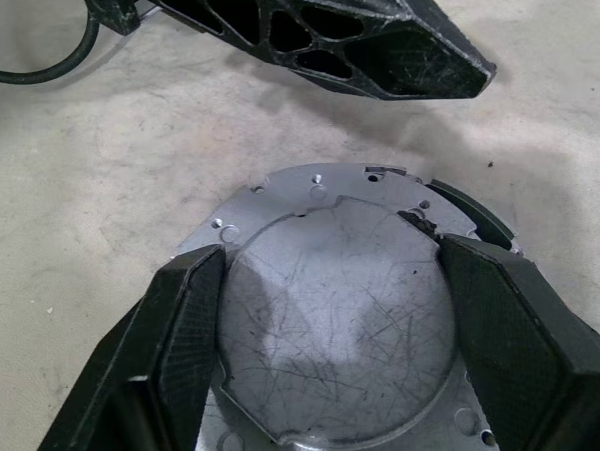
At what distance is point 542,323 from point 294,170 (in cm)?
7.9

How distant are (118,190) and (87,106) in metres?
0.054

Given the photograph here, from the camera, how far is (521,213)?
0.441 ft

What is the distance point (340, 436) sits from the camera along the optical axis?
3.20 inches

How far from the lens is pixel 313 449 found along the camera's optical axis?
81 millimetres

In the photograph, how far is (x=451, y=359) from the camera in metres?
0.087

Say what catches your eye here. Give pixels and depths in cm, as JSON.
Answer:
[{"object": "motor housing", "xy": [332, 327], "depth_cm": 9.1}]

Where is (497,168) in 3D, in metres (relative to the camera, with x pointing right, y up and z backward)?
(0.073, 0.021, -0.145)

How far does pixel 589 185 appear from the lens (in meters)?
0.137

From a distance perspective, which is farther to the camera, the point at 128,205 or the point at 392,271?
the point at 128,205

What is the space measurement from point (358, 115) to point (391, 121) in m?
0.014

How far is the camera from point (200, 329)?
3.14 inches

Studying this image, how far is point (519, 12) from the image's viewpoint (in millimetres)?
186

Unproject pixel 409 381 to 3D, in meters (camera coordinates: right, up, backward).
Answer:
(0.024, -0.034, -0.085)

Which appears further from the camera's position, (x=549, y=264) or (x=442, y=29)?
(x=549, y=264)

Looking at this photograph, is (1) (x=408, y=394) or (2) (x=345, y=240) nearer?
(1) (x=408, y=394)

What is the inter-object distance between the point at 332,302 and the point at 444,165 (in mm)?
82

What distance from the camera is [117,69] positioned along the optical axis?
0.188 m
